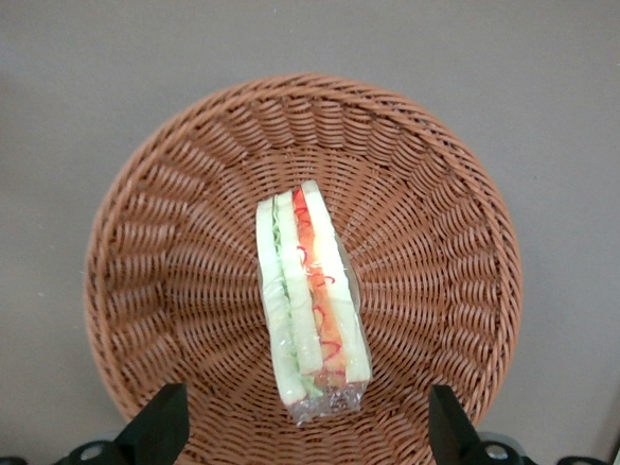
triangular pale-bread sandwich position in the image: <312, 303>
